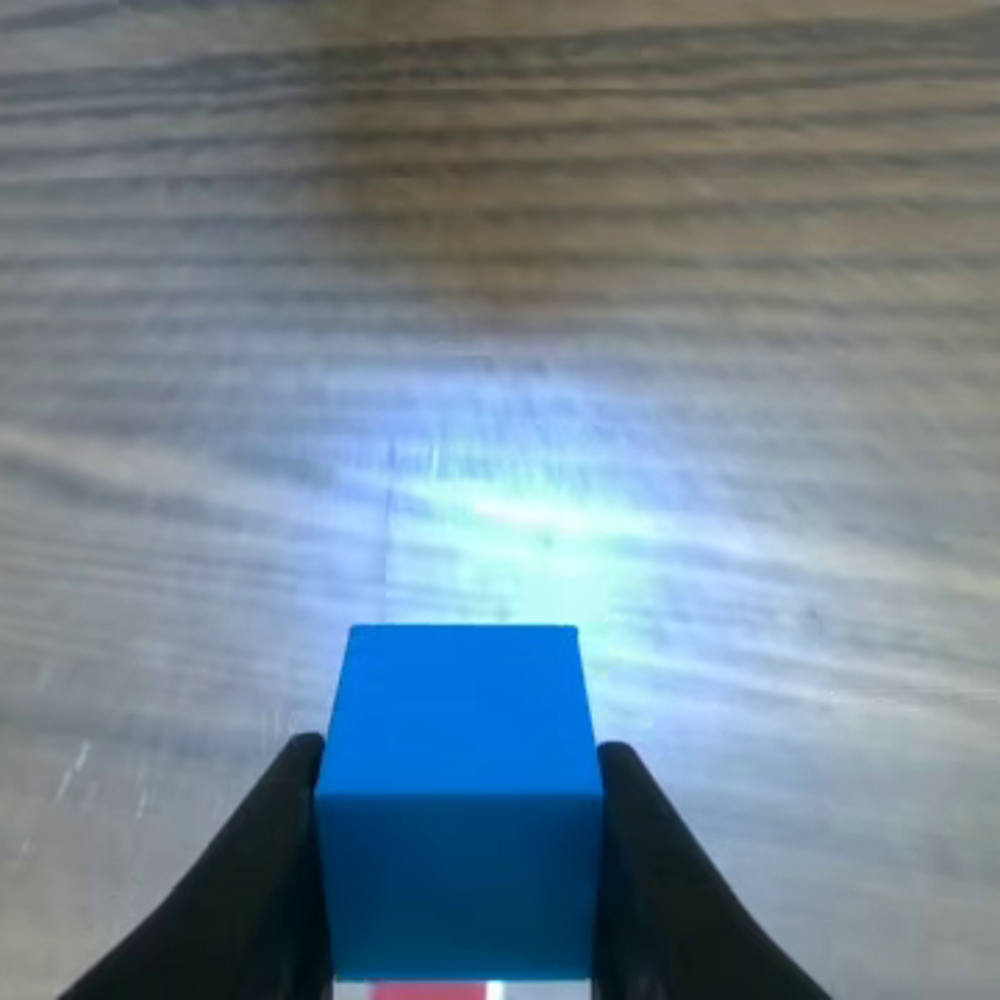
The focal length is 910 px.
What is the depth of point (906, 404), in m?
0.192
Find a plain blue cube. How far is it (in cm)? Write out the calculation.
Pixel: (459, 793)
Edges: (318, 802), (601, 802)
Size in the image = 601 - 318 = 283 px
True size: about 2.4 cm
Depth = focal length * true size / size in the image = 910 * 2.4 / 283 = 7.7 cm
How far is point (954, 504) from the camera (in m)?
0.198
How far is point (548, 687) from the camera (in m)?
0.091
